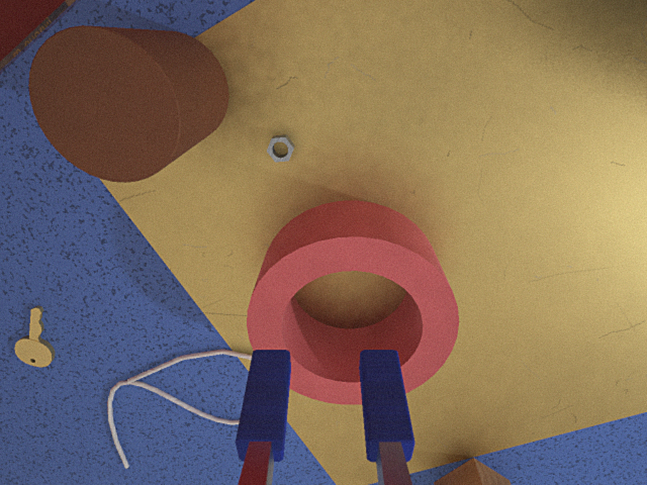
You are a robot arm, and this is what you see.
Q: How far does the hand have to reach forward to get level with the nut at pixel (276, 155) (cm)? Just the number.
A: 12.3
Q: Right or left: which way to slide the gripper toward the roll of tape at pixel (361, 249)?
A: right
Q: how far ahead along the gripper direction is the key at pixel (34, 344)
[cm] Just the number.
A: 11.2
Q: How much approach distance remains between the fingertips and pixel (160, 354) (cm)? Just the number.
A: 11.2
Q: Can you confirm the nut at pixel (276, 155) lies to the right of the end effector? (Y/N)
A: N
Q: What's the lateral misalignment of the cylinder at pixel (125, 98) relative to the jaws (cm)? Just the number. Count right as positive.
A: -7.1
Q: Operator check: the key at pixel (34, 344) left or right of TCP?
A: left
